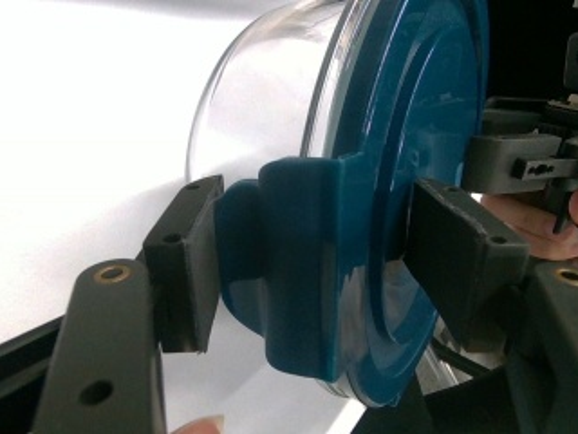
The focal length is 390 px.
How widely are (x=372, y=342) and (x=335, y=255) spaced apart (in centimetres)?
4.3

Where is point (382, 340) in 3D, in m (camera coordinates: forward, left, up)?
(0.124, -0.030, -0.039)

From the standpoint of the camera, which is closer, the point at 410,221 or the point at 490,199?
the point at 410,221

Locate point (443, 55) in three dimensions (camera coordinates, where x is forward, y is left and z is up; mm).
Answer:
(117, -47, 49)

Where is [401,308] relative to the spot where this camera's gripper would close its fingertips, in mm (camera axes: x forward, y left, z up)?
(21, -27, -25)

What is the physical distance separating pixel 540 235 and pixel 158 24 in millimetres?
251

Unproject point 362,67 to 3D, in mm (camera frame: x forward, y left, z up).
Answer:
(91, -17, 35)

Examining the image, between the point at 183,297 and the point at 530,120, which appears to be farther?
the point at 530,120

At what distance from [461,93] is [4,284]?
171 mm

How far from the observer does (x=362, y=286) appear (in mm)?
101

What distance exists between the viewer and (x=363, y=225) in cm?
9.5

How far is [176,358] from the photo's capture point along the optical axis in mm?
152

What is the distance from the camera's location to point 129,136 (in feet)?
0.582

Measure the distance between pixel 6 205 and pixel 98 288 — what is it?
0.091 meters

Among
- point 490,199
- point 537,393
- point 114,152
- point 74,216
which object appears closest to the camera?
point 537,393

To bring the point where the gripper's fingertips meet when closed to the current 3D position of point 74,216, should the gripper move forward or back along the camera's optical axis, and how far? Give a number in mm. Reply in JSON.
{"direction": "forward", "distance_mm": 35}

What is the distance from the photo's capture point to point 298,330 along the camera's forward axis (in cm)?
9.5

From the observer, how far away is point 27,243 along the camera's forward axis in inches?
5.24

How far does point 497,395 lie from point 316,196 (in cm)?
37.7

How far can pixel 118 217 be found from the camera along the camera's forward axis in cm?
15.9

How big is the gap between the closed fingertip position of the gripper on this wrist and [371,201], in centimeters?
2.1

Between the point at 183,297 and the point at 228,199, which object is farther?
the point at 228,199

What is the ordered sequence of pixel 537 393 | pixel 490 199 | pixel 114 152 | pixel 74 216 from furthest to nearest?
pixel 490 199 > pixel 114 152 > pixel 74 216 > pixel 537 393

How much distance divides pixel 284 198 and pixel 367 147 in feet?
0.074

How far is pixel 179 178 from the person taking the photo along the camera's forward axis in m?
0.188

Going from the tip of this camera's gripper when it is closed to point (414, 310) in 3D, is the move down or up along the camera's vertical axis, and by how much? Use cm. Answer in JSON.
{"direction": "down", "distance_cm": 2.9}

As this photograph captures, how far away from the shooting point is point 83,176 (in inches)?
6.14
